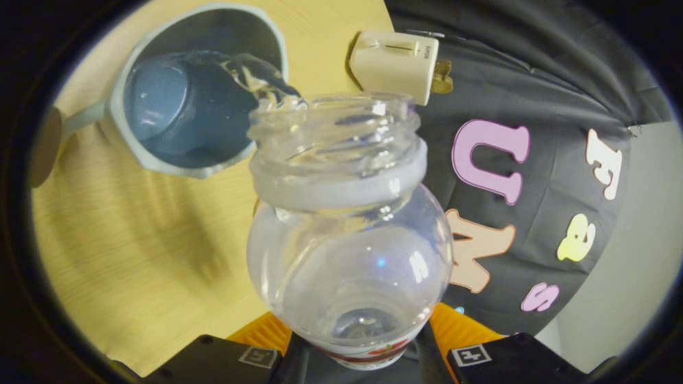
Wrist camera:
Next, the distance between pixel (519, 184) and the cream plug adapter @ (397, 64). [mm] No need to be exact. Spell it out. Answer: six hundred eighty-eight millimetres
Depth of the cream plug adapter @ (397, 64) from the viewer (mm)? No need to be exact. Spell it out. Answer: three hundred twenty-five millimetres
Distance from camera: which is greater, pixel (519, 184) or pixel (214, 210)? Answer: pixel (519, 184)
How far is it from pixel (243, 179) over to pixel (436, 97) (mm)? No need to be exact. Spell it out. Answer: seven hundred seventy millimetres
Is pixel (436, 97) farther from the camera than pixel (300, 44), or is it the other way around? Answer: pixel (436, 97)
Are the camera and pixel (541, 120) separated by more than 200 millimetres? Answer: yes
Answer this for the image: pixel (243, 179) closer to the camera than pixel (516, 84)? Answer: yes
